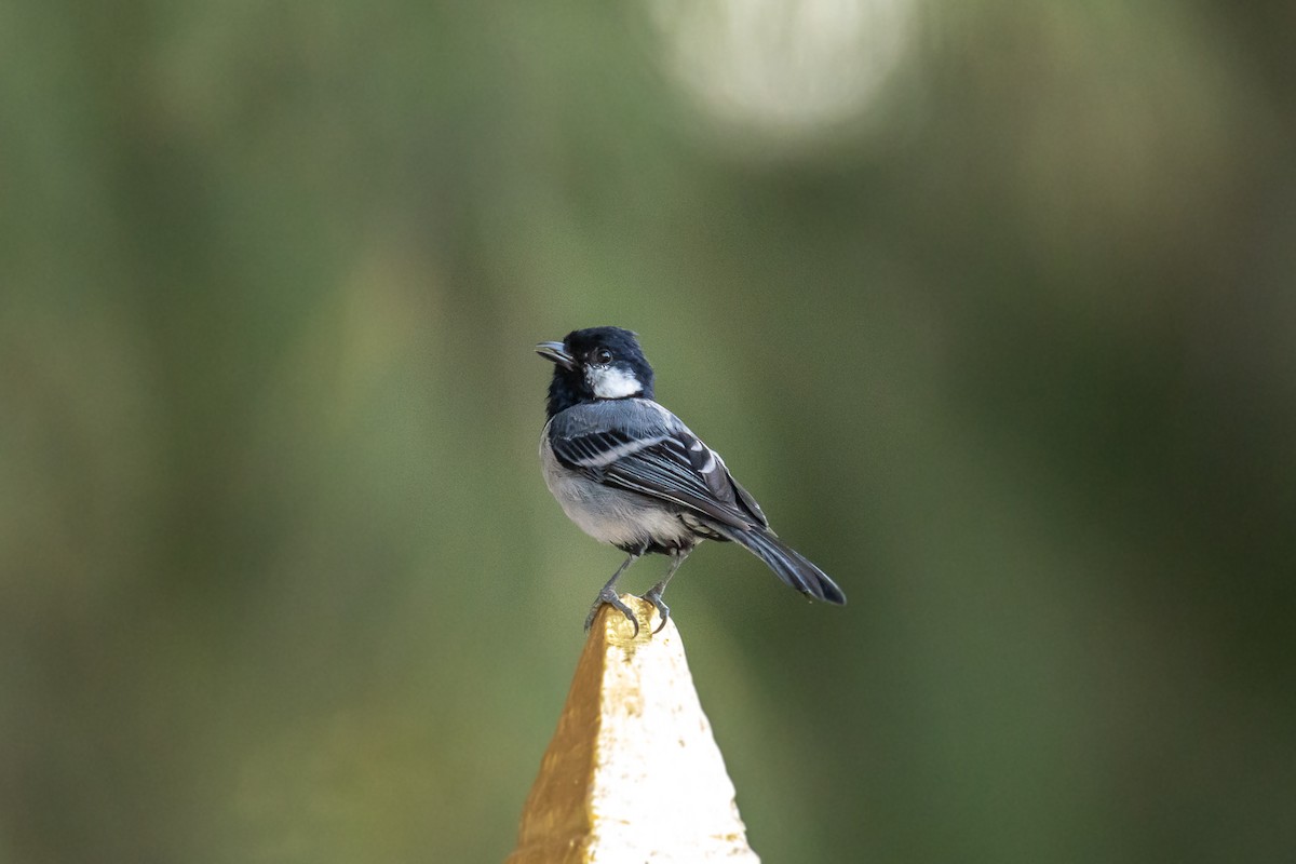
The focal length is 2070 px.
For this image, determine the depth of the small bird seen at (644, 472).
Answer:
The scene depth at the small bird seen at (644, 472) is 609 millimeters.
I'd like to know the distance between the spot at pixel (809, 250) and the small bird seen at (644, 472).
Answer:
The small bird seen at (644, 472) lies at a distance from the spot at pixel (809, 250) of about 197 millimeters.
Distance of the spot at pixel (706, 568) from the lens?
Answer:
The photo places the spot at pixel (706, 568) at a depth of 719 millimeters.
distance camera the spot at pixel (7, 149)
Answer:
The distance between the lens and the spot at pixel (7, 149) is 696 millimeters.
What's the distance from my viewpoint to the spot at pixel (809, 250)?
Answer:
The scene depth at the spot at pixel (809, 250) is 778 millimeters.
